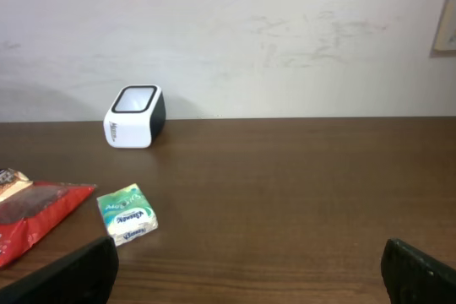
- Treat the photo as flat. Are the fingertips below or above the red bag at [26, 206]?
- The fingertips appear below the red bag at [26, 206] in the photo.
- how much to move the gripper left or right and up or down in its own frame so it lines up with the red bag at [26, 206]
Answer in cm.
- The gripper should go 27.3 cm to the left and 12.8 cm down.
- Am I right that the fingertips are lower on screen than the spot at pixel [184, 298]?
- No.
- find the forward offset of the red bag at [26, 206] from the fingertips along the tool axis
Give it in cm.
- I'd say 20.0 cm.
